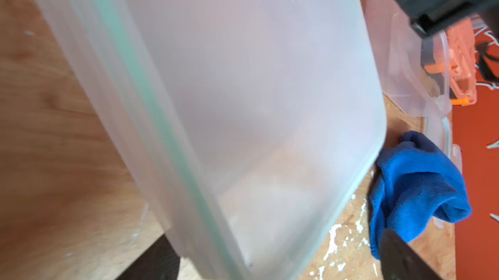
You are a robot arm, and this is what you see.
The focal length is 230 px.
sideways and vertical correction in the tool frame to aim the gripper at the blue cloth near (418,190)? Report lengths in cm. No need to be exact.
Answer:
16 cm to the right and 11 cm down
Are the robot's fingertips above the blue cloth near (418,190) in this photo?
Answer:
no
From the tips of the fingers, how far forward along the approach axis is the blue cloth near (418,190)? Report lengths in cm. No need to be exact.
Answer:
about 13 cm
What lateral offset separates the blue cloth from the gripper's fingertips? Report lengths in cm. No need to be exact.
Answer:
16 cm to the right
